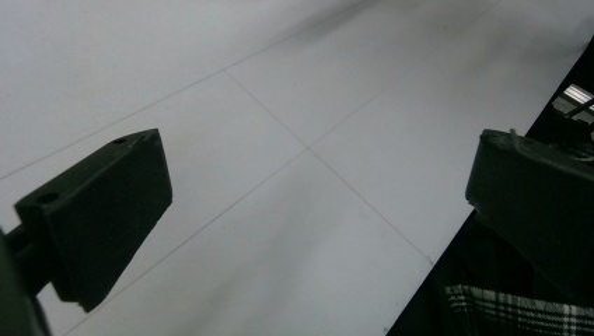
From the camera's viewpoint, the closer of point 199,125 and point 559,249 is point 559,249.
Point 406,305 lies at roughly 17.0 centimeters from the camera.
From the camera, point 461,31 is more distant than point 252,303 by 16.6 centimeters.
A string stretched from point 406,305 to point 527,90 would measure 25.0 centimeters.
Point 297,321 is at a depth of 15.5 centimeters.
